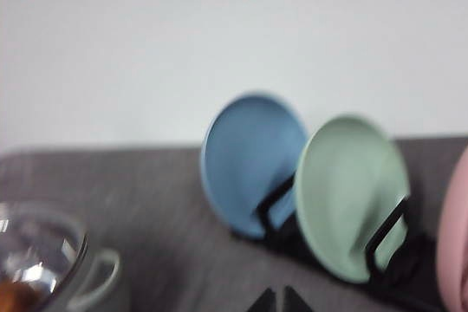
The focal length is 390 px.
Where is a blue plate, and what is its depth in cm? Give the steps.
Pixel: (256, 139)
Endpoints: (219, 217), (276, 100)
Apparent span = sqrt((276 - 219)^2 + (217 - 100)^2) = 130 px
Physical span: about 18.5 cm
Depth = focal length * physical span / apparent span = 390 * 18.5 / 130 = 55.5 cm
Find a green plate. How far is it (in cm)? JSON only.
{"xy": [352, 181], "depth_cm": 48.9}
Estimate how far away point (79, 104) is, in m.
0.888
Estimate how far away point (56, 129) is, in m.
0.946
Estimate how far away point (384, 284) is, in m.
0.452
